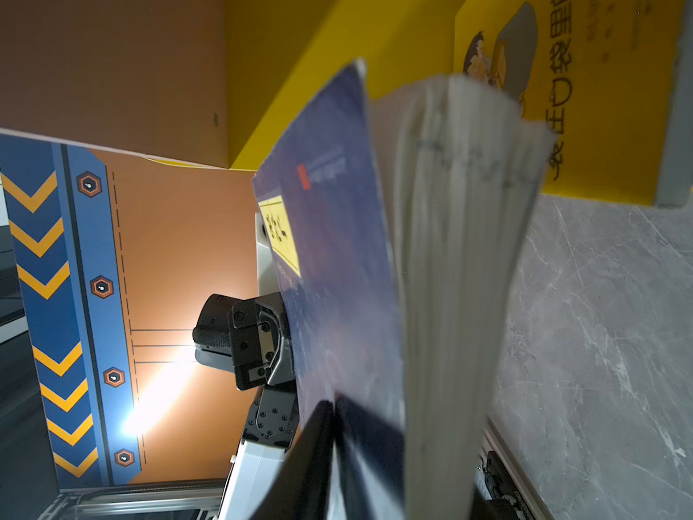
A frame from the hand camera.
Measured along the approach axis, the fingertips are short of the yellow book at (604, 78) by 79 millimetres.
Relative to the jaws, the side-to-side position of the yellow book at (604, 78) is 99 millimetres right.
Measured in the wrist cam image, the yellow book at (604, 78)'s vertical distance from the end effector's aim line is 89 millimetres up.
